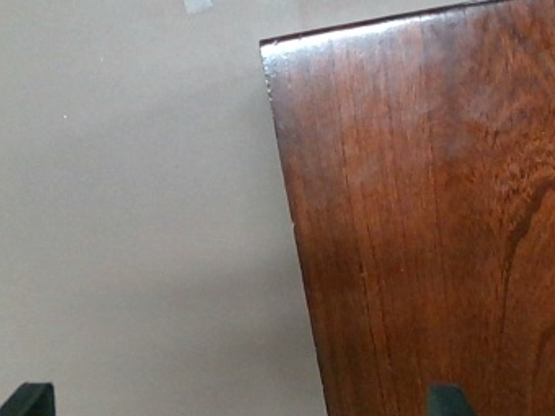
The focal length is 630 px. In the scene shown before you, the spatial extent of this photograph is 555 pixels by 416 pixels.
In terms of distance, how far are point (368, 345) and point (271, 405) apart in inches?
10.24

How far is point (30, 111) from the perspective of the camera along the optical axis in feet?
1.934

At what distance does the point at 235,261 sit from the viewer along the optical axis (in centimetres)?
60.6

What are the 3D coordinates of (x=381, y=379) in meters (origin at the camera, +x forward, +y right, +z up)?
(0.402, 0.065, -0.107)

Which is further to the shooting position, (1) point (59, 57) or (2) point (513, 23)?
(1) point (59, 57)

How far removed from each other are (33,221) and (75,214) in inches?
1.64

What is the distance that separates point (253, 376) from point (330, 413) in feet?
0.741

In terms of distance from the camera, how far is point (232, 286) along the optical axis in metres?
0.610

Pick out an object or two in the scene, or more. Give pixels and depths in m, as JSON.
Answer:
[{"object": "box", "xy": [516, 243], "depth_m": 0.386}]

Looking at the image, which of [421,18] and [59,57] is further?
[59,57]

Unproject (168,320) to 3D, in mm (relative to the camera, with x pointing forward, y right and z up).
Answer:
(617, -104, -108)

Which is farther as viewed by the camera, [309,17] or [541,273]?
[309,17]

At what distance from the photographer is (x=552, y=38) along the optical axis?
367 millimetres

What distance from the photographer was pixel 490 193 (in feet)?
1.252

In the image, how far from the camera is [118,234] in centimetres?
60.5

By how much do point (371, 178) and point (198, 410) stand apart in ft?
1.162

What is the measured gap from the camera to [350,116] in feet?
1.236

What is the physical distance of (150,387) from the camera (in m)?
0.627
